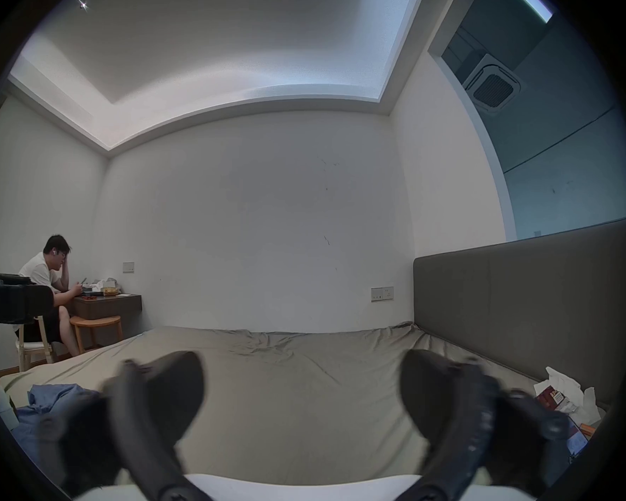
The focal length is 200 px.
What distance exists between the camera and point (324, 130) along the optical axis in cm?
151.9

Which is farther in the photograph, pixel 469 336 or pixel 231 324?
pixel 231 324

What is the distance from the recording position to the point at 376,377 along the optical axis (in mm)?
663

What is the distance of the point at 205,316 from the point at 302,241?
0.920 metres

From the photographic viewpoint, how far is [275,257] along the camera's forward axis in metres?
1.378

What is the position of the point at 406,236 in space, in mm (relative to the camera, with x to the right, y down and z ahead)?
(717, -109, 1424)

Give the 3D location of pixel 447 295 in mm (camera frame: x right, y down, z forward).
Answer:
(750, 242, 939)

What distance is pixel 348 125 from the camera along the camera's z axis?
1536 millimetres

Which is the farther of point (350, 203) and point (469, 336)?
point (350, 203)

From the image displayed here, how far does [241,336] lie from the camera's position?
1.186 m

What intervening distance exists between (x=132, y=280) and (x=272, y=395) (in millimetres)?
1691

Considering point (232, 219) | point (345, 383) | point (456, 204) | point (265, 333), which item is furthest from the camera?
point (232, 219)

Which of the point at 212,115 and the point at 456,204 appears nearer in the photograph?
the point at 456,204

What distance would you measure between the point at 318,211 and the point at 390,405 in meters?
1.244

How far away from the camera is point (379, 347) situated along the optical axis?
3.177 ft

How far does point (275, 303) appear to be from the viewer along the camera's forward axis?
52.72 inches

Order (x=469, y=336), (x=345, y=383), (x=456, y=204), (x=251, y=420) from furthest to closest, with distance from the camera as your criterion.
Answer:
(x=456, y=204)
(x=469, y=336)
(x=345, y=383)
(x=251, y=420)

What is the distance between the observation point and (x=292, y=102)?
56.71 inches

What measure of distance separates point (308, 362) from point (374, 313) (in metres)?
0.690

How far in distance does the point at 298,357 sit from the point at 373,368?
0.380 m

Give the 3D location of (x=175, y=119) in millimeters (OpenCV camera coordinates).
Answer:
(-1291, -1278, 1346)

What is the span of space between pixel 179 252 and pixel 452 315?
74.66 inches

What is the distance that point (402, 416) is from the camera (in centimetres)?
40.1
